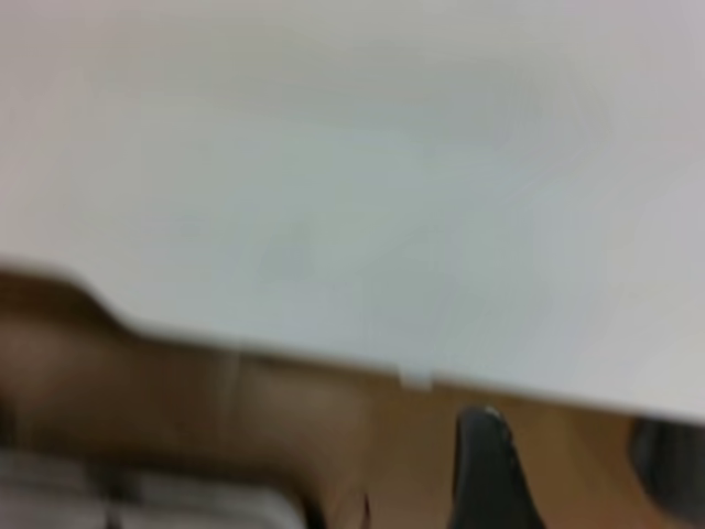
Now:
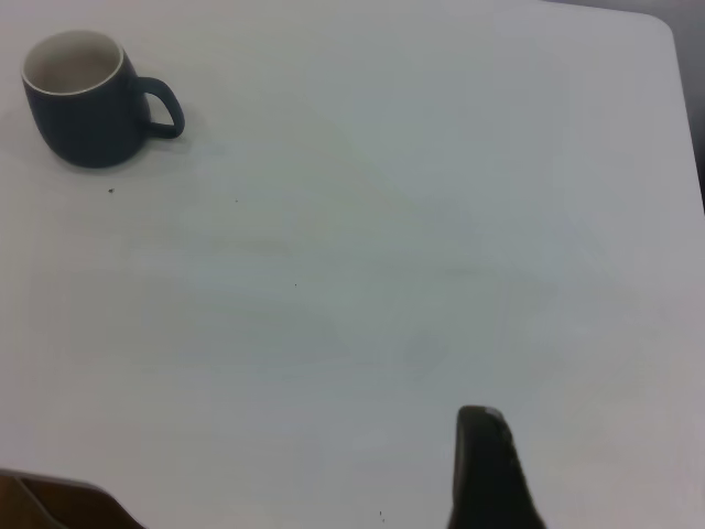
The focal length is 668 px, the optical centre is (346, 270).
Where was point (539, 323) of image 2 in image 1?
[565, 107]
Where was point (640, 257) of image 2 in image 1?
[696, 22]
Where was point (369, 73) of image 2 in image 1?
out of view
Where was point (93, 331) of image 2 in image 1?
[37, 111]
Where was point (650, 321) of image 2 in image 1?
[694, 104]
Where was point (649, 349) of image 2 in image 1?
[687, 139]
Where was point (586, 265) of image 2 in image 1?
[631, 31]
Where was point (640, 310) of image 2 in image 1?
[685, 90]
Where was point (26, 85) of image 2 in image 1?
out of view
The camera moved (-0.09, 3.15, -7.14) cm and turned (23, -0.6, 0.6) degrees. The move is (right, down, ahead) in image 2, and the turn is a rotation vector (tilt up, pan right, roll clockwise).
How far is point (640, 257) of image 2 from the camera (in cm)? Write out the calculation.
Same point in image 1: (696, 22)
Lens distortion: small
With the camera's turn undone = (696, 22) rotated by (-23, 0.6, -0.6) degrees = (682, 297)
Shift in x = 682 - 640 = 42 px
Pixels from centre = 682 - 346 = 336 px
Depth = (focal length * move right - pixels from centre * move ahead) / shift = (668 * (-0.09) - 336 * (-7.14)) / 42 = (-60.12 - (-2399.04)) / 42 = 2338.92 / 42 = 55.7 cm
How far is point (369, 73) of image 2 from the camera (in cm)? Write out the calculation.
Same point in image 1: out of view, so can't triangulate
Depth: about 66.3 cm
